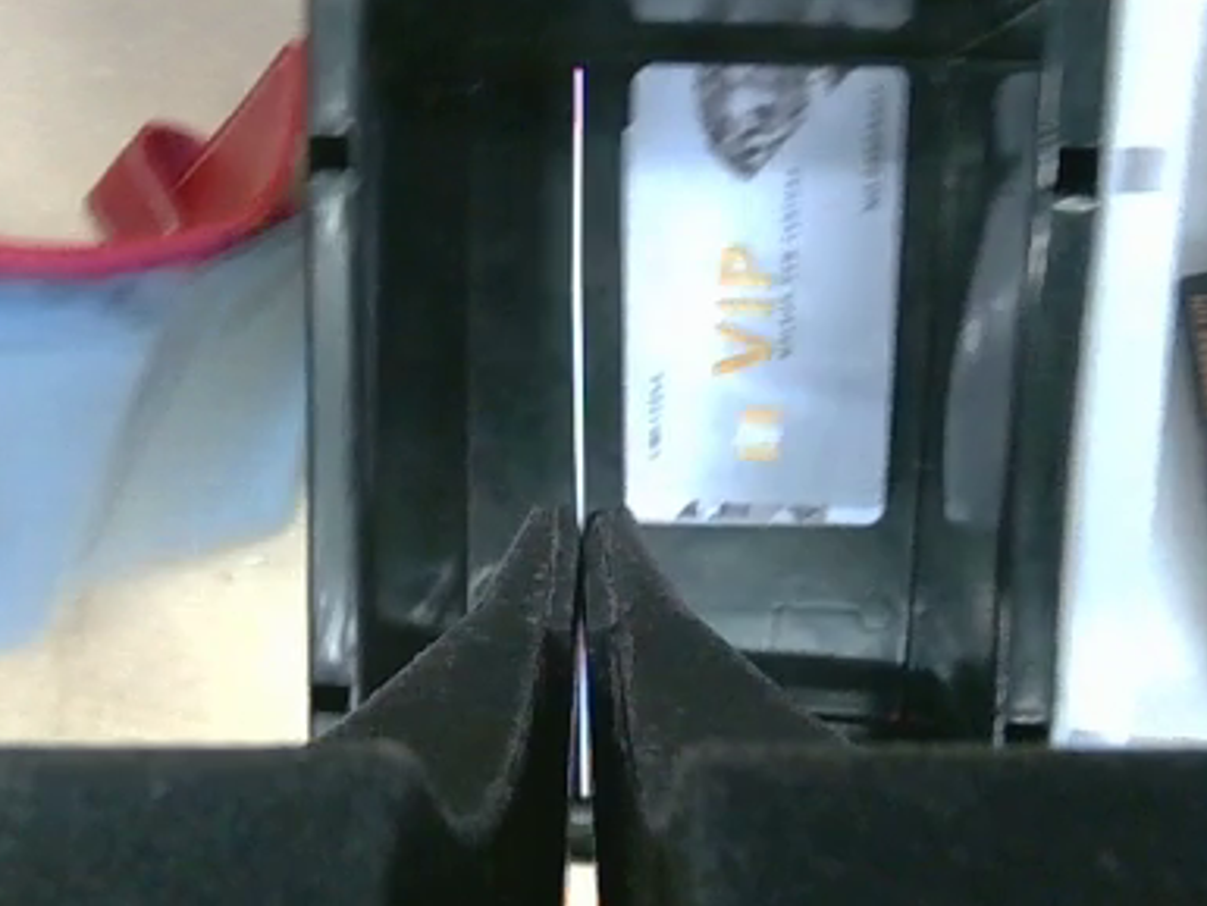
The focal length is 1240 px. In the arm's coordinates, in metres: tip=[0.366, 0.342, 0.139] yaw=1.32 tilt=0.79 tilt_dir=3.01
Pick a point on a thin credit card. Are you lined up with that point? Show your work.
Thin credit card: pixel (763, 183)
Going straight down, the gripper lands at: (650, 421)
Gap right in the image ≈ 0.023 m
Gap up in the image ≈ 0.048 m
Image right, in the arm's axes = (cos(yaw), sin(yaw)) = (cos(1.32), sin(1.32)) = (0.248, 0.969)
Image up, in the arm's axes = (-sin(yaw), cos(yaw)) = (-0.969, 0.248)
Move = gap right * image right + gap up * image up = 0.023 * (0.248, 0.969) + 0.048 * (-0.969, 0.248) = (-0.041, 0.034) m
Goal = tip + move = (0.366, 0.342) + (-0.041, 0.034) = (0.325, 0.376) m
Distance to move = sqrt((-0.041)^2 + 0.034^2) = 0.053 m
Lined up (within 0.02 m)? 0.053 >= 0.02, so no
